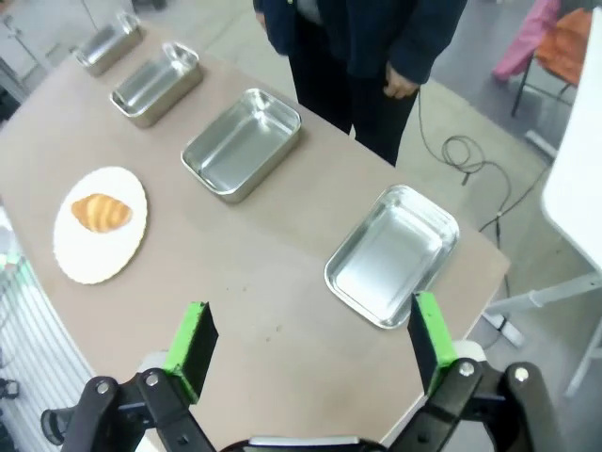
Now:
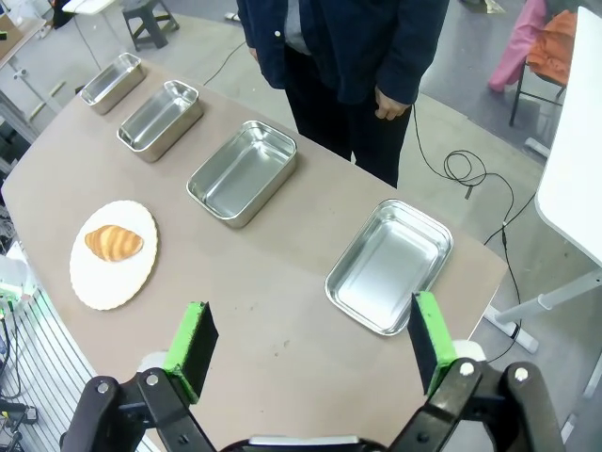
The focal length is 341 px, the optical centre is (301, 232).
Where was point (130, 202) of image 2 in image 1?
[119, 170]
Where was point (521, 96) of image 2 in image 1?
[525, 88]
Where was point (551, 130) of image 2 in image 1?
[553, 125]
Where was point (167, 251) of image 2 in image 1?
[157, 224]
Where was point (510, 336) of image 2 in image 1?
[497, 329]
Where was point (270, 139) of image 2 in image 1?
[272, 110]
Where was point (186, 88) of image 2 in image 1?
[186, 52]
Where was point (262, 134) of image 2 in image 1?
[264, 104]
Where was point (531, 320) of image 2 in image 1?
[519, 314]
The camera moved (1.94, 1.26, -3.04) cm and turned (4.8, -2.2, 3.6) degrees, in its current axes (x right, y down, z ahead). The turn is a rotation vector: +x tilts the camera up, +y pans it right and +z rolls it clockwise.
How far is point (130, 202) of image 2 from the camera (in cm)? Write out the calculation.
Match in image 1: (119, 170)
Lens distortion: too large to triangulate
Depth by eye ≈ 62.3 cm
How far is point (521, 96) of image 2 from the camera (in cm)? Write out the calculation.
Match in image 1: (525, 88)
Lens distortion: too large to triangulate
Depth by eye ≈ 168.8 cm
